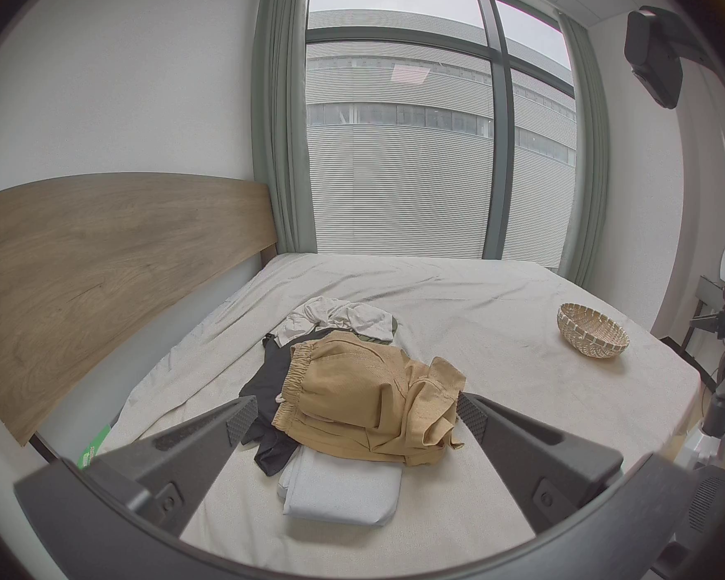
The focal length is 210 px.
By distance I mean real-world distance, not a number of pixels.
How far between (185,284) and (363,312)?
1.896 ft

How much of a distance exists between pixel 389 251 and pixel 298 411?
4.457ft

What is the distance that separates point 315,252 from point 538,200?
5.758 ft

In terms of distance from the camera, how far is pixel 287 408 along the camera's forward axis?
0.30 metres

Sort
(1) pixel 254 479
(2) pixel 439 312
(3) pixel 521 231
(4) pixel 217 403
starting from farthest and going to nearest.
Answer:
(3) pixel 521 231 > (2) pixel 439 312 > (4) pixel 217 403 > (1) pixel 254 479

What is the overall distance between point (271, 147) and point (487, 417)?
1522 millimetres

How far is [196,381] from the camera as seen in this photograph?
1.232 ft

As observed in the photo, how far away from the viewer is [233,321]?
2.000ft

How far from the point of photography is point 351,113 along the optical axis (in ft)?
3.89

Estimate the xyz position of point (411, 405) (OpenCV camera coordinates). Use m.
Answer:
(0.076, 0.178, 0.301)

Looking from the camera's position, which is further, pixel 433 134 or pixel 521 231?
pixel 521 231

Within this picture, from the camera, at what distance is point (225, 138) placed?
798mm

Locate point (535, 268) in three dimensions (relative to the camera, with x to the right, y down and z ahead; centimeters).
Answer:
(124.5, -15.4, 128.6)

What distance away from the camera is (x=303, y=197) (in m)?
1.25

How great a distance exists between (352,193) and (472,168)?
910 mm

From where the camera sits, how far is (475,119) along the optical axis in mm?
1195

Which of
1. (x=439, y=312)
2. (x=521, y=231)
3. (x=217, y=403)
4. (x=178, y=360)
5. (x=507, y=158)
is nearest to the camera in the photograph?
(x=217, y=403)

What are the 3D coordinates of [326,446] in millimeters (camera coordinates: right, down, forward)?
(-51, 231, 269)

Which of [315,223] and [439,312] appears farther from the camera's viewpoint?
[315,223]

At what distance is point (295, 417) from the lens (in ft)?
0.95

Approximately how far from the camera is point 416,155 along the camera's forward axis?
51.24 inches

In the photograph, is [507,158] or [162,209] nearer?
[162,209]

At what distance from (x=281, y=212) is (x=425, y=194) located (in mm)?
990
